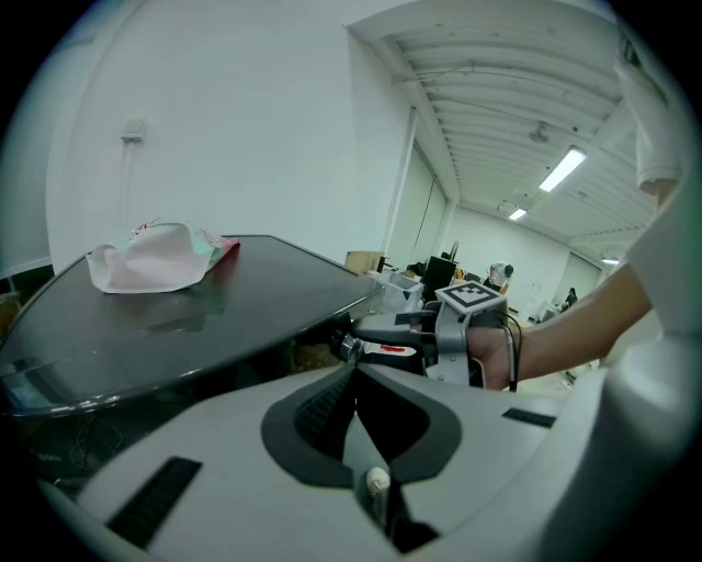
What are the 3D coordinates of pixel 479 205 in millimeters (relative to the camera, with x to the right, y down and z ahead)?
(3581, -2124, 3614)

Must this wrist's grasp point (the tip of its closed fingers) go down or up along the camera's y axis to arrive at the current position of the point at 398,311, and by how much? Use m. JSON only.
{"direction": "down", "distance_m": 0.191}

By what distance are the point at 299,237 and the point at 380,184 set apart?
0.897m

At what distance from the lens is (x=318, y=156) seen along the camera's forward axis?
31.45 inches

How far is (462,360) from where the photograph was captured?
0.399 feet

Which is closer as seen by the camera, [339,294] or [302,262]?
[339,294]

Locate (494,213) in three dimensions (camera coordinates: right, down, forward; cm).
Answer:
(388.7, -187.0, 341.8)

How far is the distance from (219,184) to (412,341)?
847 mm

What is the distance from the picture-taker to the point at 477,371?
0.116 meters

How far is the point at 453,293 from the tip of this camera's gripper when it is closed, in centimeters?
14.3

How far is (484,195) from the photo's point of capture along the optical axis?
3032 millimetres

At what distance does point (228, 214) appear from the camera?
0.603 meters

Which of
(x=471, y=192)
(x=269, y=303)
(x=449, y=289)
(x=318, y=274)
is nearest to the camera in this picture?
(x=269, y=303)

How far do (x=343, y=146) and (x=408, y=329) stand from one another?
1.178 meters

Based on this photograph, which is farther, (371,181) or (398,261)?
(398,261)

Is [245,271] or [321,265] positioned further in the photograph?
[321,265]

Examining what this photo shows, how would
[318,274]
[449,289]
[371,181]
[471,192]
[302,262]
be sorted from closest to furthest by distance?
[449,289] → [318,274] → [302,262] → [371,181] → [471,192]

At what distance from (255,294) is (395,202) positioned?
1731mm

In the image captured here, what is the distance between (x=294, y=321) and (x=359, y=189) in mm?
1249

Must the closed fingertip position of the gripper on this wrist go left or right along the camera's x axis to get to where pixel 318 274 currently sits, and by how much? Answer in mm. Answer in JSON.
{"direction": "left", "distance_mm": 62}

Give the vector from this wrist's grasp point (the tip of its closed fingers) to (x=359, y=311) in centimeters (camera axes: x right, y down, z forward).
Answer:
(0.5, -1.5, 10.9)

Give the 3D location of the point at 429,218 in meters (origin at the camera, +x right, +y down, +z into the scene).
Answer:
(1.671, -1.341, 3.142)

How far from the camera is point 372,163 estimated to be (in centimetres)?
113.6

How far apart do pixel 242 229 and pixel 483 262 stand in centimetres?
514.1

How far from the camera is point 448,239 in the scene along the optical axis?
4226 mm

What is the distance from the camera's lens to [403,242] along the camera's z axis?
8.322 ft

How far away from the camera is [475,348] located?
0.136 meters
